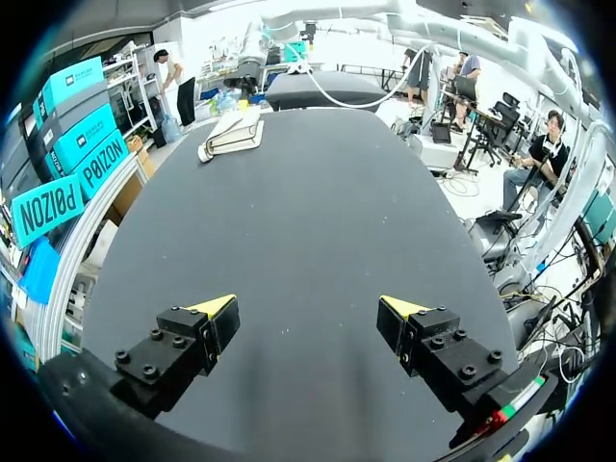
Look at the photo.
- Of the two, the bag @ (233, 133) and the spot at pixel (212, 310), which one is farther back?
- the bag @ (233, 133)
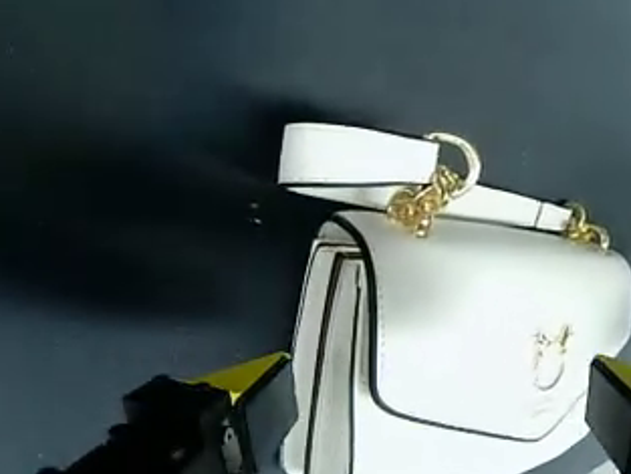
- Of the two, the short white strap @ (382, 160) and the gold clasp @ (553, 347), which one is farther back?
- the gold clasp
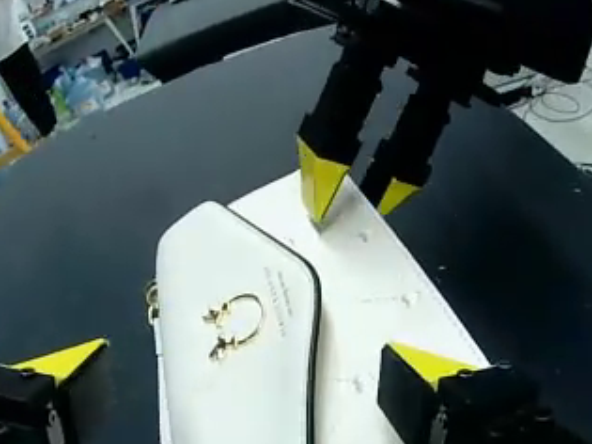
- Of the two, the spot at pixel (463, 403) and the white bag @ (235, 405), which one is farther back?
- the white bag @ (235, 405)
